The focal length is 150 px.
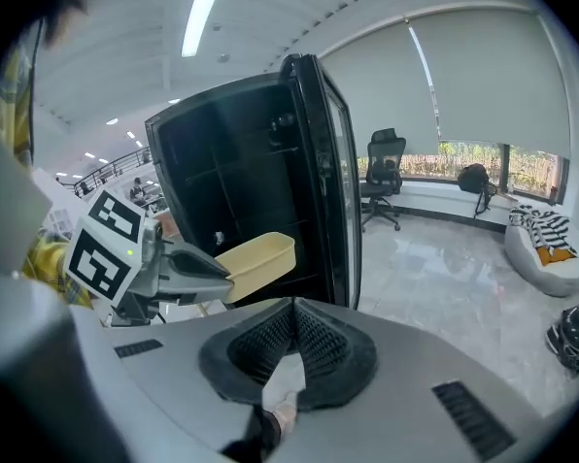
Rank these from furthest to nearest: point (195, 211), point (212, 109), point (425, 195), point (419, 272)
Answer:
1. point (425, 195)
2. point (419, 272)
3. point (195, 211)
4. point (212, 109)

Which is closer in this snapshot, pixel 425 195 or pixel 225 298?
pixel 225 298

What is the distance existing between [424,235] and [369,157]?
1.167 metres

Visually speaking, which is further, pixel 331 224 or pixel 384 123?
pixel 384 123

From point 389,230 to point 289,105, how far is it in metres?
1.582

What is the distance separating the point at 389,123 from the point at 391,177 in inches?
28.33

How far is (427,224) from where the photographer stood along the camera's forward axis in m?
1.282

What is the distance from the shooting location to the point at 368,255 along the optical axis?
116.3 centimetres

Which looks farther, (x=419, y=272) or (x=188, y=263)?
(x=419, y=272)

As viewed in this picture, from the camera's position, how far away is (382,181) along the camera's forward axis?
61.11 inches

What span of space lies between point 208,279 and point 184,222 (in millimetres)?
218

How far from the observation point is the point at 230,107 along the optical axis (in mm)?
261

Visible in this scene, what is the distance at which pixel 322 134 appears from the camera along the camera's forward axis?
0.238 m

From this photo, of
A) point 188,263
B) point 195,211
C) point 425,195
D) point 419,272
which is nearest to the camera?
point 188,263

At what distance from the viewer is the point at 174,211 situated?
300mm

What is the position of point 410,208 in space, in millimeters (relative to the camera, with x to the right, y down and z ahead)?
(1528, -296, 1526)

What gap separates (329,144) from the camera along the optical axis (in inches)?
9.49

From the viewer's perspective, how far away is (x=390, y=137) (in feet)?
4.507

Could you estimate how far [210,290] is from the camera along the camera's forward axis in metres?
0.166

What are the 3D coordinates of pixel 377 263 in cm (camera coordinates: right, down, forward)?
(70.4, 26.0, 105.8)

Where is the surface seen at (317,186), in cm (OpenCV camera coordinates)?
(6.2, -10.1, 31.9)

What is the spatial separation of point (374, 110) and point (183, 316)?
3.011 metres

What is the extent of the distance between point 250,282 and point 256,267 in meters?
0.028
